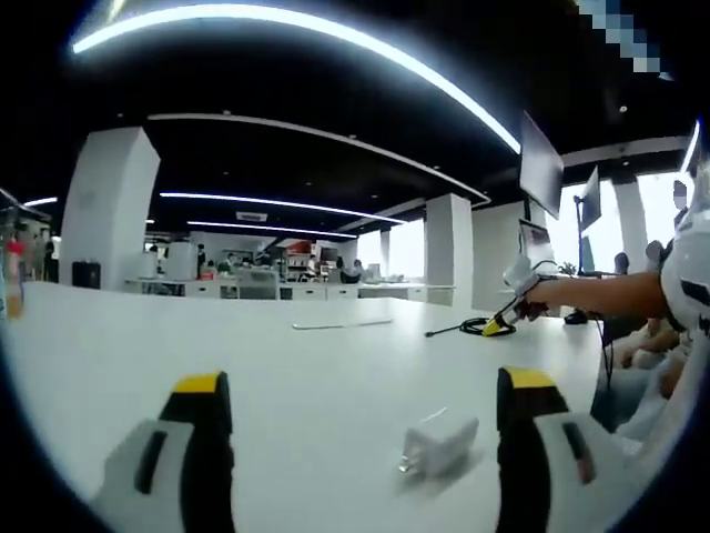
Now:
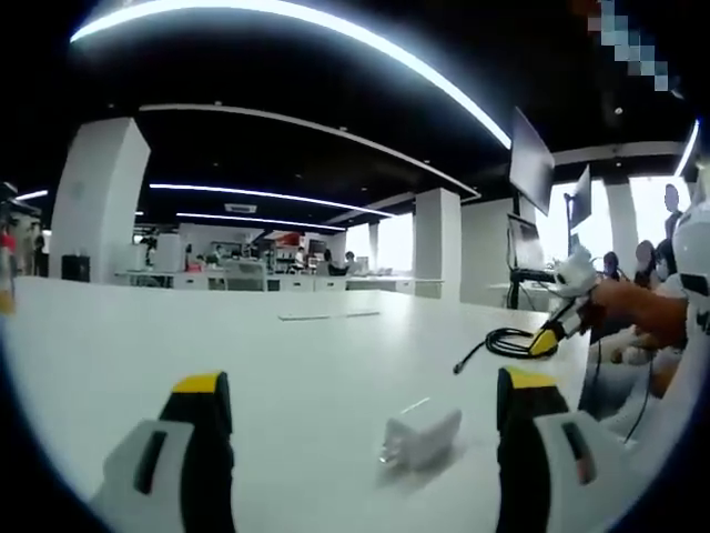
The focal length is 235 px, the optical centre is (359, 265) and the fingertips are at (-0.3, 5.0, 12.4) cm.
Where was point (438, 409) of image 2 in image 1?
[456, 418]
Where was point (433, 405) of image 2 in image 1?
[451, 414]
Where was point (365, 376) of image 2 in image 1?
[380, 386]
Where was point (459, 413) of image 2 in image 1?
[476, 421]
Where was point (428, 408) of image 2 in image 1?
[447, 417]
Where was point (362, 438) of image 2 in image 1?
[376, 447]
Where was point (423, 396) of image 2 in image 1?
[441, 406]
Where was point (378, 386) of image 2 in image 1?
[394, 396]
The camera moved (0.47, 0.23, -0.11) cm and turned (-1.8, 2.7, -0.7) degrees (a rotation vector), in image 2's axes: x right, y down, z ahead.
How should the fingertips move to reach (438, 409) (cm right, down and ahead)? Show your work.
Match in image 1: (456, 418)
Lens distortion: too large to triangulate
Depth ~ 13.4 cm
Right of the camera ~ 5.5 cm
Down from the camera ~ 10.1 cm
Offset = (right, down, depth) - fingertips = (5.5, 10.1, 13.4) - (-0.3, 5.0, 12.4) = (5.8, 5.1, 1.0) cm
Between the fingers? no
